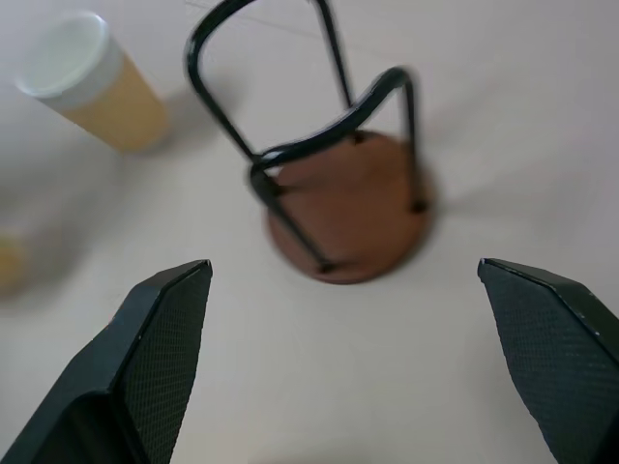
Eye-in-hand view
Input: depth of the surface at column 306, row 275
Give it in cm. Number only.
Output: 24
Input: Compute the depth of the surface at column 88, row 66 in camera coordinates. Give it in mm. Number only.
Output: 255
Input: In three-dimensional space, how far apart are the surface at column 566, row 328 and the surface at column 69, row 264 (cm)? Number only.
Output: 32
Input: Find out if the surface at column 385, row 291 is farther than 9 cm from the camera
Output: yes
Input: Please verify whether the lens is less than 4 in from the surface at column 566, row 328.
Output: yes
